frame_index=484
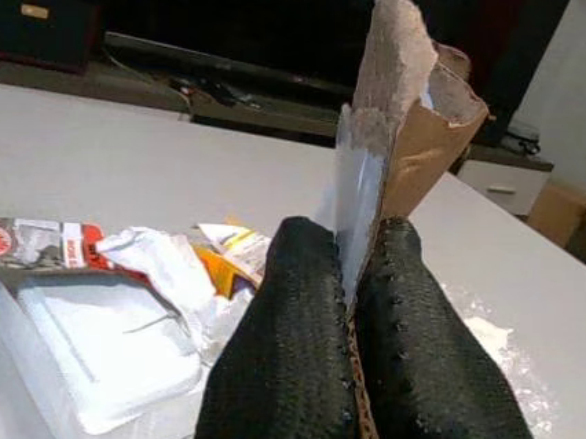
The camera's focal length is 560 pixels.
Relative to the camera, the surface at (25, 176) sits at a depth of 47.4 cm.
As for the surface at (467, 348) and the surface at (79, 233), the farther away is the surface at (79, 233).
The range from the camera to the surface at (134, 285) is 33.5 cm.
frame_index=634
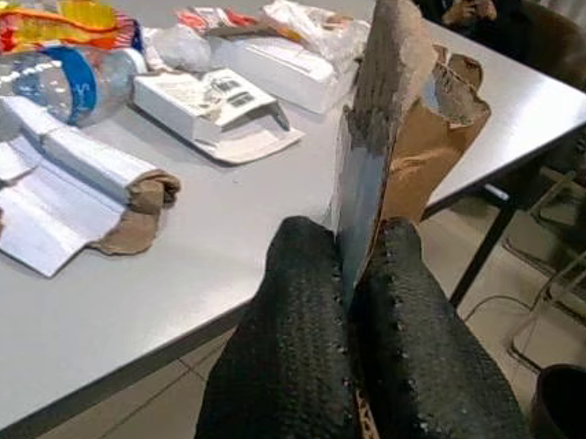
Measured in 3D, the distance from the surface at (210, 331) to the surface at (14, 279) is 9.1 cm.
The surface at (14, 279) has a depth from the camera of 24.9 cm.
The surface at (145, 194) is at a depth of 29.1 cm.
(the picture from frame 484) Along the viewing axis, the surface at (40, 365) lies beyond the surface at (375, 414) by 21.4 cm.
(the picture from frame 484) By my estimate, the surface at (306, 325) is 6.4 cm from the camera.
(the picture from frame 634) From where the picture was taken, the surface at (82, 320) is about 24.5 cm away.
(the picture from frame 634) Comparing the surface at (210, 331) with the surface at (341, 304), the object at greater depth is the surface at (210, 331).
